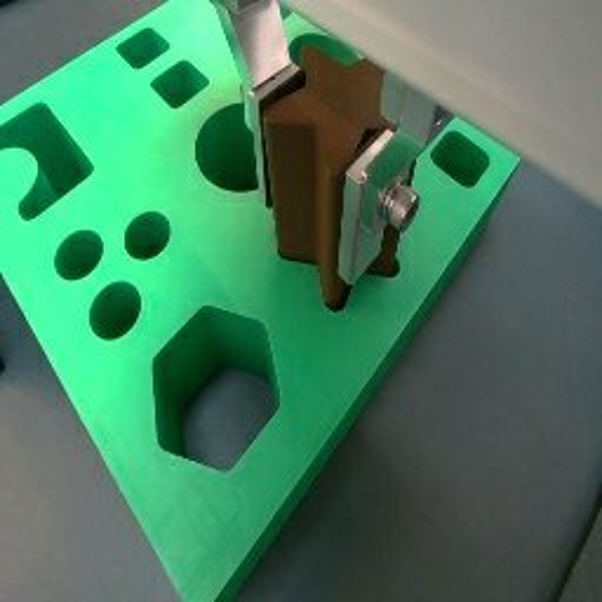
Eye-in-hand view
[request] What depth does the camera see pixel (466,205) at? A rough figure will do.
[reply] 19 centimeters
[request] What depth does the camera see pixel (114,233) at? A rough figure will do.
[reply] 17 centimeters
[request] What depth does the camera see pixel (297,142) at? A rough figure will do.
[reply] 13 centimeters
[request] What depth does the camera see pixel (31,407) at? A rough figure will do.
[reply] 19 centimeters
